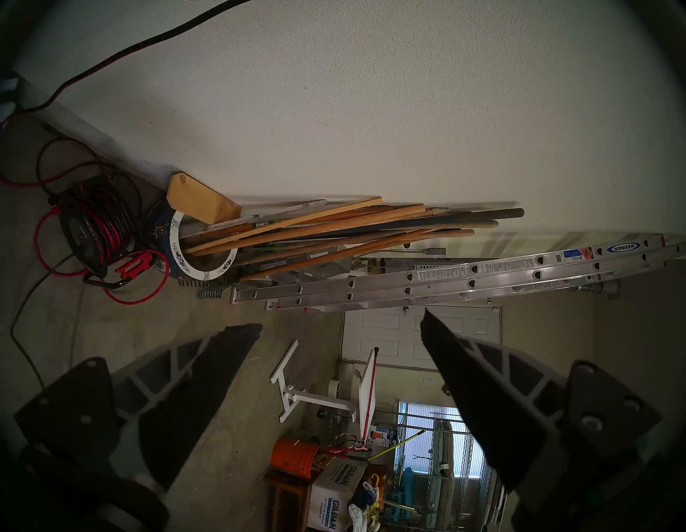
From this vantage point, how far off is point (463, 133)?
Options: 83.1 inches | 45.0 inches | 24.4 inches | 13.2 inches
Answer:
24.4 inches
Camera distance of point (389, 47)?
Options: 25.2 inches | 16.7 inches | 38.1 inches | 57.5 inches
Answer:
16.7 inches
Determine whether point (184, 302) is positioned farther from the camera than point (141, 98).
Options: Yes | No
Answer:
Yes
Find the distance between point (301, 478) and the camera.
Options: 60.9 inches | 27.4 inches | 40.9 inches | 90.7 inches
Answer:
90.7 inches
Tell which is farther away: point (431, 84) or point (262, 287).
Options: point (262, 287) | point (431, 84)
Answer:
point (262, 287)
